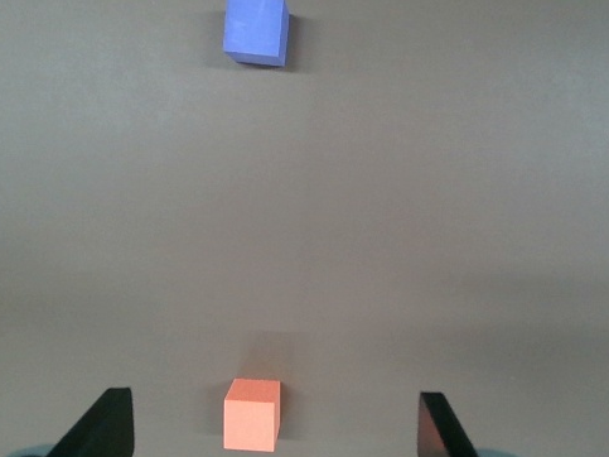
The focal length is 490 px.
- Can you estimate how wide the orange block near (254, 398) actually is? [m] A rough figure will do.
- 0.06m
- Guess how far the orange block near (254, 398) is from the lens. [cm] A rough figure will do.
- 58cm
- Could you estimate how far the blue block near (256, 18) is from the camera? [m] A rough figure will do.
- 0.51m
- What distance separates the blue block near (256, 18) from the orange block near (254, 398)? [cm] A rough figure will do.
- 43cm
